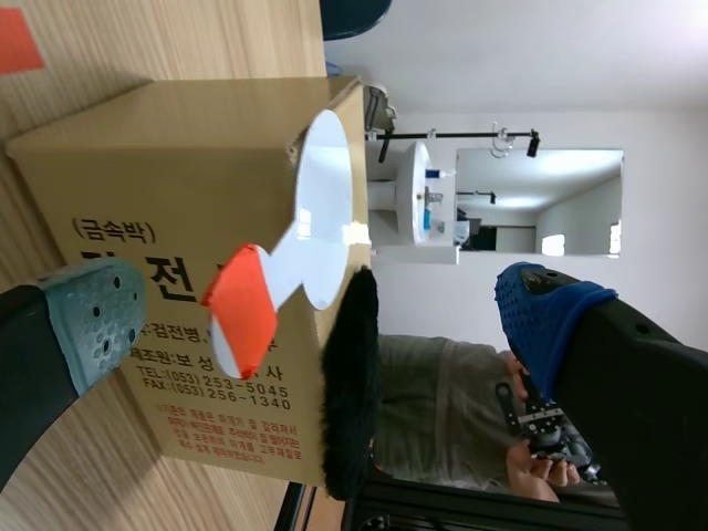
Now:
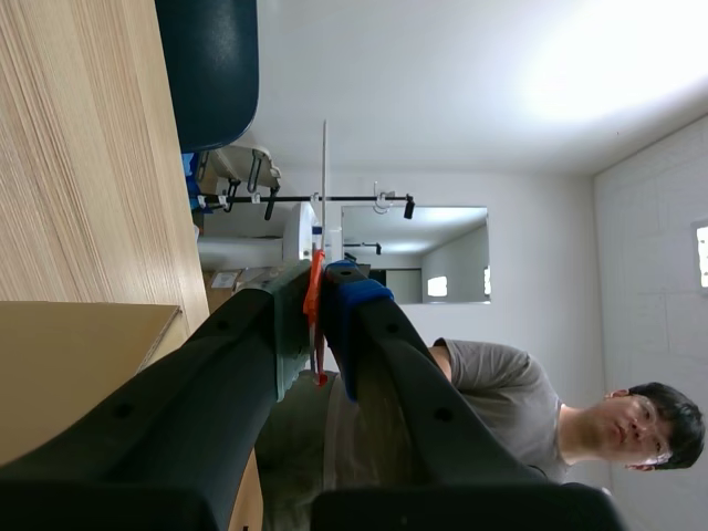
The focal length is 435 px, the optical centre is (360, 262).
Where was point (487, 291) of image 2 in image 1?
[613, 250]
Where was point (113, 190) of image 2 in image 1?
[270, 48]
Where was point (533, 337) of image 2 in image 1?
[666, 300]
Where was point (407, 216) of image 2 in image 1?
[530, 154]
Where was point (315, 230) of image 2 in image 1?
[429, 174]
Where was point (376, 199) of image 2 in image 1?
[497, 136]
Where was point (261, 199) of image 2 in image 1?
[377, 137]
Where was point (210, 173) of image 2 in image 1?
hidden
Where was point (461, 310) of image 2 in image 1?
[582, 264]
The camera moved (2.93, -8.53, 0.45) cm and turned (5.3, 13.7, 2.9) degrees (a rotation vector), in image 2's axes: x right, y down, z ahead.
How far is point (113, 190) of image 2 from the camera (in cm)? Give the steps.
In image 1: (270, 48)
Lens distortion: small
With the camera's turn undone = (270, 48) rotated by (-5.3, -13.7, -2.9) degrees = (149, 88)
Shift in y = 88 − 190 = -102 px
Pixels from centre = 88 − 262 = -174 px
Depth = (focal length × move down − pixels from centre × move ahead) / shift = (435 × (-8.53) − (-174) × 0.45) / (-102) = (-3710.55 − (-78.3)) / (-102) = -3632.25 / (-102) = 35.6 cm
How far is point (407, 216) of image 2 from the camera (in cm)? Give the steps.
In image 1: (530, 154)
Lens distortion: small
With the camera's turn undone = (530, 154) rotated by (-5.3, -13.7, -2.9) degrees = (412, 196)
Shift in y = 196 − 216 = -20 px
Pixels from centre = 196 − 262 = -66 px
Depth = (focal length × move down − pixels from centre × move ahead) / shift = (435 × (-8.53) − (-66) × 0.45) / (-20) = (-3710.55 − (-29.7)) / (-20) = -3680.85 / (-20) = 184.0 cm
